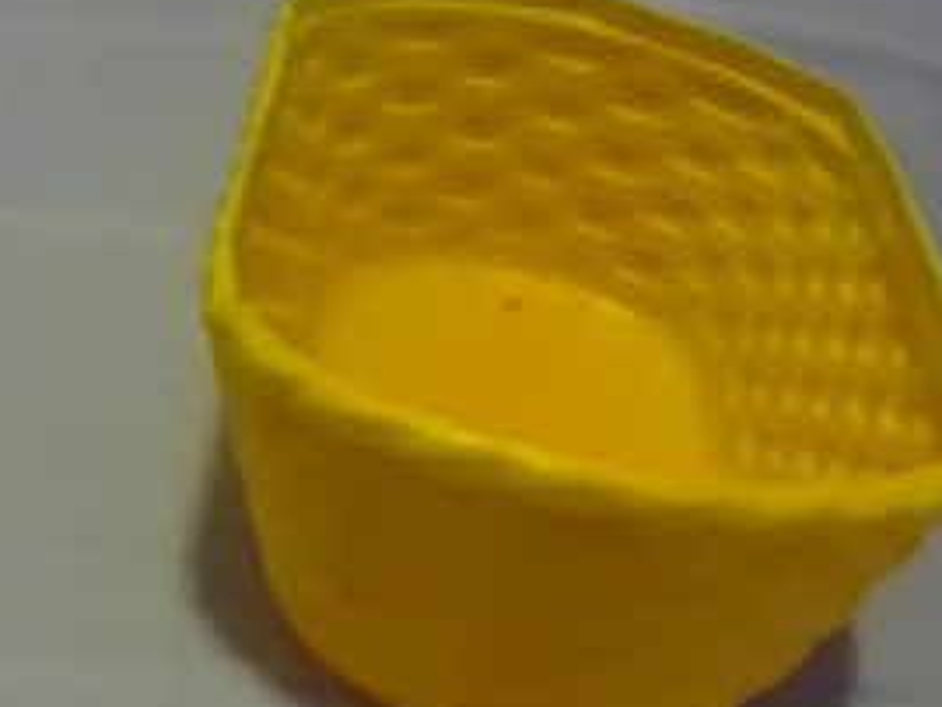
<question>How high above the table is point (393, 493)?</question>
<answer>3.3 in</answer>
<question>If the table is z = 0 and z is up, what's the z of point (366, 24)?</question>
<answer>3.3 in</answer>
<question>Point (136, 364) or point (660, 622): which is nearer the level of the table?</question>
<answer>point (136, 364)</answer>
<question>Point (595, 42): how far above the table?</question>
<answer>3.4 in</answer>
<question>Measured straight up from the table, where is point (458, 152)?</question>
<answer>1.6 in</answer>
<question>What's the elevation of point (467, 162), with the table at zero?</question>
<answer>1.5 in</answer>
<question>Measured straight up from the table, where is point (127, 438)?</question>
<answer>0.0 in</answer>
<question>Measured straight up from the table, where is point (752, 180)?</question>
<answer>2.4 in</answer>
